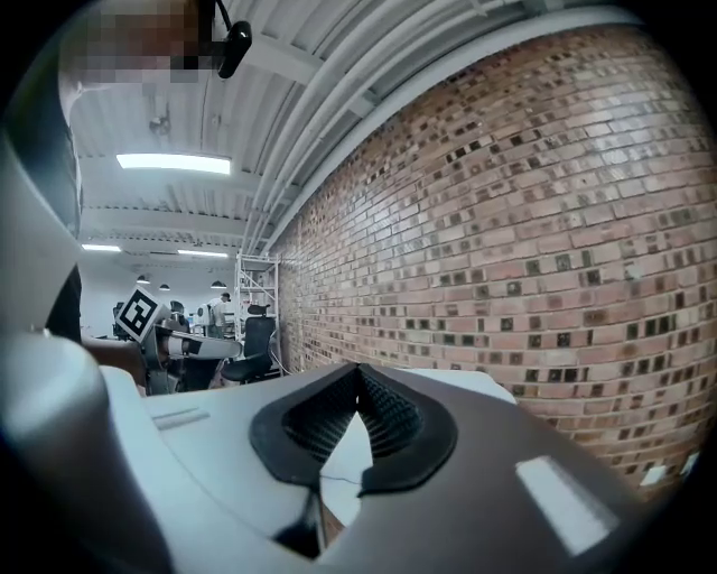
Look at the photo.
(1) How much distance separates the camera from pixel (x=494, y=195)?
Solution: 0.489 m
(2) the depth at pixel (x=427, y=178)?
Solution: 0.710 m
(3) What's the camera's distance to pixel (x=370, y=290)?
Solution: 0.987 m
(4) What's the camera's distance to pixel (x=287, y=294)?
Solution: 2.209 m
(5) Which is the more faraway one, pixel (x=388, y=186) or pixel (x=280, y=268)?
Solution: pixel (x=280, y=268)
(6) camera to pixel (x=320, y=335) distance pls
Solution: 1.430 m
